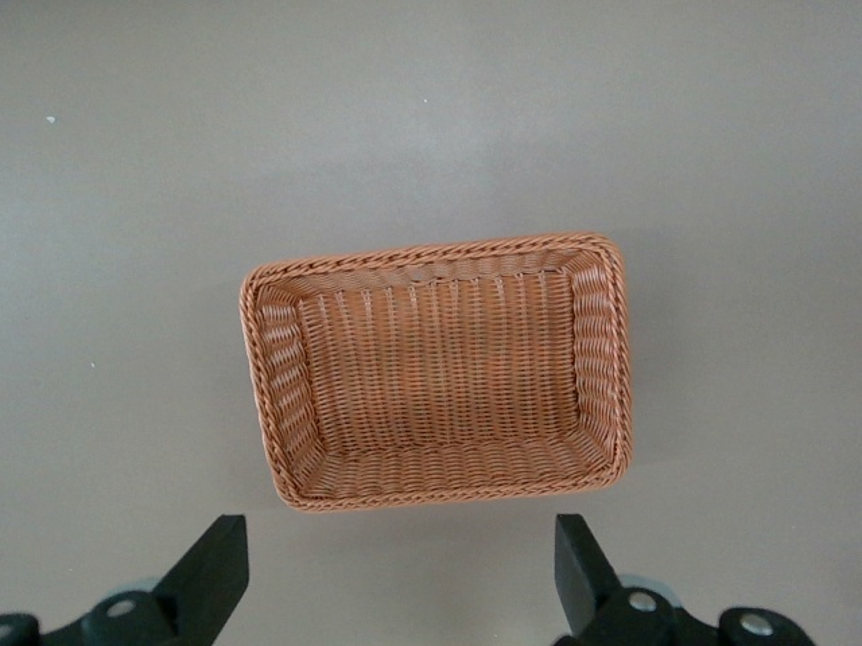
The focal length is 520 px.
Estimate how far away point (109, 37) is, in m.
0.481
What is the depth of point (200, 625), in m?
0.120
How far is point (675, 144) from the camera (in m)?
0.491
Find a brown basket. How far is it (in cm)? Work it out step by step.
Location: (433, 256)
Endpoints: (253, 392), (628, 357)
Size in the image = sqrt((628 - 253)^2 + (392 - 357)^2) = 377 px
Real size: about 34.1 cm
Depth = focal length * real size / size in the image = 520 * 34.1 / 377 = 47.0 cm
